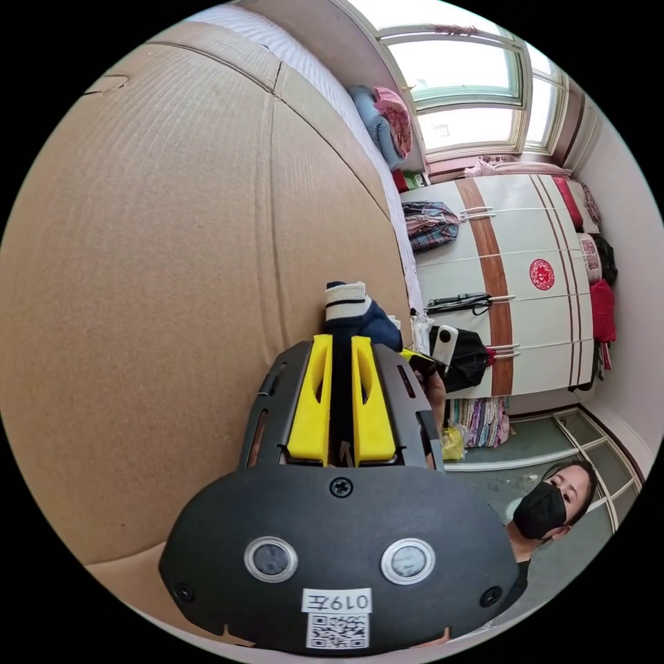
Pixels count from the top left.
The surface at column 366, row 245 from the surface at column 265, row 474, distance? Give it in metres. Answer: 0.506 m
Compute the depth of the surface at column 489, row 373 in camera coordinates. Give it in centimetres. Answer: 192.3 cm
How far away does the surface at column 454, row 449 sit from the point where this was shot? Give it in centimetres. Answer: 189.8 cm
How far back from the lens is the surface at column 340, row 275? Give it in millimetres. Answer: 322 mm
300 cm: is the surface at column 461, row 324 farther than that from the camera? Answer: No
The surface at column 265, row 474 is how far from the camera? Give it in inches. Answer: 2.0 in
